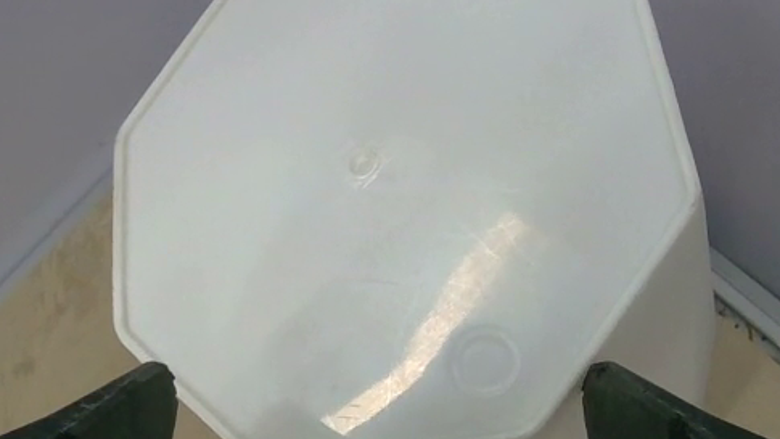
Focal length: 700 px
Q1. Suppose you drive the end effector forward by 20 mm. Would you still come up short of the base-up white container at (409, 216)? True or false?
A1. true

